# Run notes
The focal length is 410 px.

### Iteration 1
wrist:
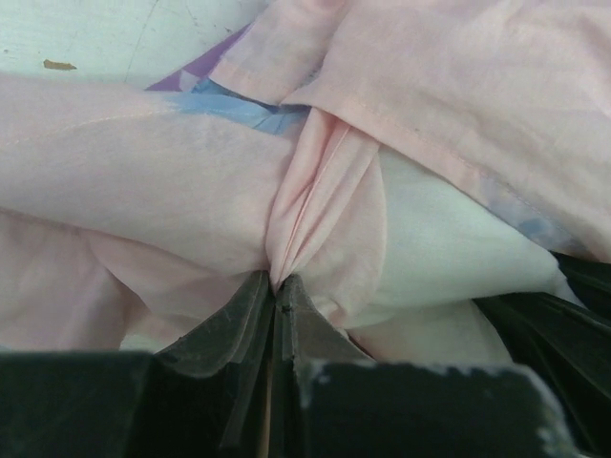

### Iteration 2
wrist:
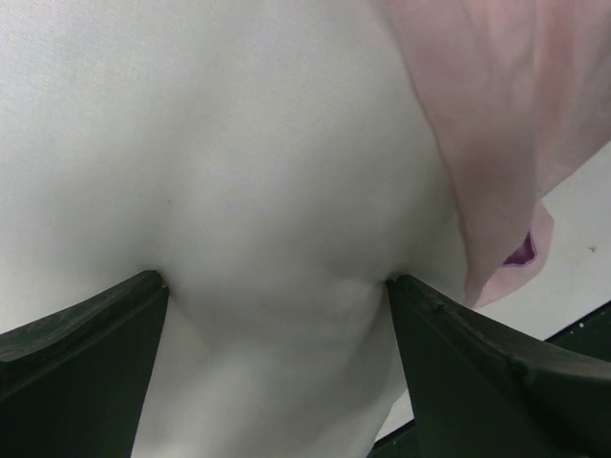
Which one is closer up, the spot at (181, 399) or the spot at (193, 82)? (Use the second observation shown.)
spot at (193, 82)
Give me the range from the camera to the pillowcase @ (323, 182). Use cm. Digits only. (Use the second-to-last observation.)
13.6
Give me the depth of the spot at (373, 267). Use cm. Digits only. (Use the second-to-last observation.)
13.6
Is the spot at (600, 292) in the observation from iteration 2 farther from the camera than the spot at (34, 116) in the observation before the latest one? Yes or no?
yes
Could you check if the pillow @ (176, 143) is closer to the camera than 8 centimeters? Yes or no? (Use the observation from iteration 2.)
no
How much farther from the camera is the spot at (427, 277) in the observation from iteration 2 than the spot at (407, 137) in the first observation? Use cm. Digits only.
2.2
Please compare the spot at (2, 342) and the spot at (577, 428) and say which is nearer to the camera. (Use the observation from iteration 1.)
spot at (577, 428)
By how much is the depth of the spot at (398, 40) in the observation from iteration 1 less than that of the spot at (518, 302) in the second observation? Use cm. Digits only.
13.8
